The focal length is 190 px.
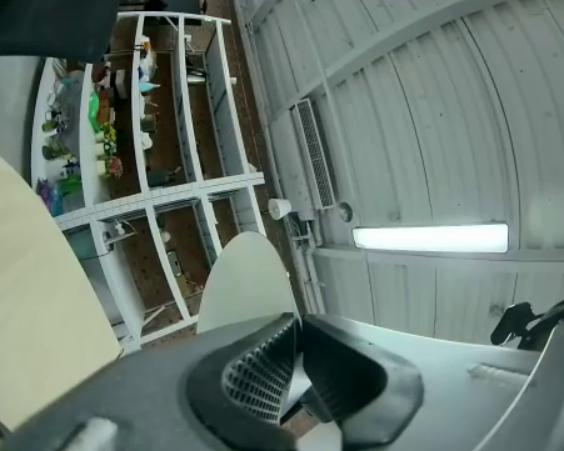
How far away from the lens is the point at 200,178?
139.6cm

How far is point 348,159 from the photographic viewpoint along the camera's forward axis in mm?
1642

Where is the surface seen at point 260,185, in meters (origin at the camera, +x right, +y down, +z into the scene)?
(-0.271, -0.506, 2.352)

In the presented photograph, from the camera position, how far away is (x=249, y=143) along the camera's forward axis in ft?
7.56

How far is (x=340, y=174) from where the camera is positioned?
6.525 feet

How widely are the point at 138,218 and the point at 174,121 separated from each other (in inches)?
43.83

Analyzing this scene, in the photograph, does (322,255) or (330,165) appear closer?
(330,165)

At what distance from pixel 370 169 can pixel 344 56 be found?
1.11 meters

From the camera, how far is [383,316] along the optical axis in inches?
75.13

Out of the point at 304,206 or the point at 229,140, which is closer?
the point at 229,140

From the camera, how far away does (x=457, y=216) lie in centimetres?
113.6

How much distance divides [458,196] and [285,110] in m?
1.99

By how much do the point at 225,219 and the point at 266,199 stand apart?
1.955 feet

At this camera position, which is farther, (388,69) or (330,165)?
(330,165)

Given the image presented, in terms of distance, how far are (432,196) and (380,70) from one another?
48.33 inches

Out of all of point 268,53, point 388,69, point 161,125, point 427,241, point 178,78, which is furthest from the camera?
point 268,53

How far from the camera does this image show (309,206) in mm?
2094

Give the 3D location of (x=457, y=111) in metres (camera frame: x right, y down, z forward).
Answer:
(1.276, -0.845, 0.932)

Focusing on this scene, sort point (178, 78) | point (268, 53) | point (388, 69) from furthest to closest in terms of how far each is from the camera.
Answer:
point (268, 53) → point (178, 78) → point (388, 69)

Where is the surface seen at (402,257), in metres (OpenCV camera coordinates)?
(1.042, 0.288, 1.454)

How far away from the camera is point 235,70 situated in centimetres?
222.2

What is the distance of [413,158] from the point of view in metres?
1.32

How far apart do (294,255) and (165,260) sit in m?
1.57
